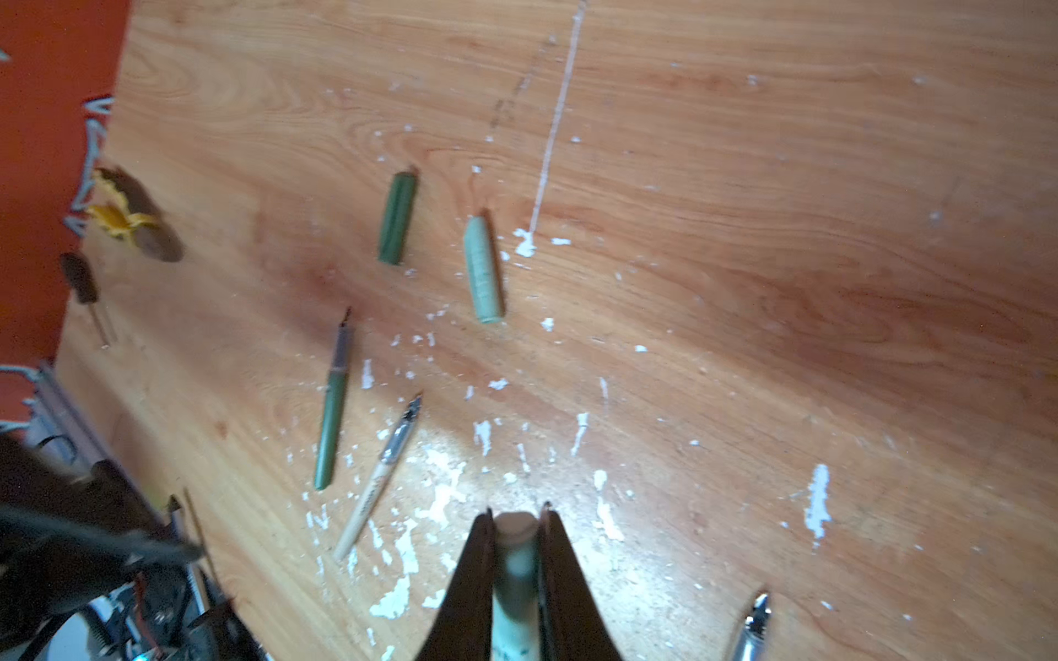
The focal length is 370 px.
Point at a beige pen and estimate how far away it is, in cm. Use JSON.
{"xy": [387, 462], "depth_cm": 23.7}
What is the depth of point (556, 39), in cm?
21.2
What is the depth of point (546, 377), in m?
0.207
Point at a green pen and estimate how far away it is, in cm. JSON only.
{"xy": [339, 366], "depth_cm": 26.2}
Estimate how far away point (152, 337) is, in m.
0.381
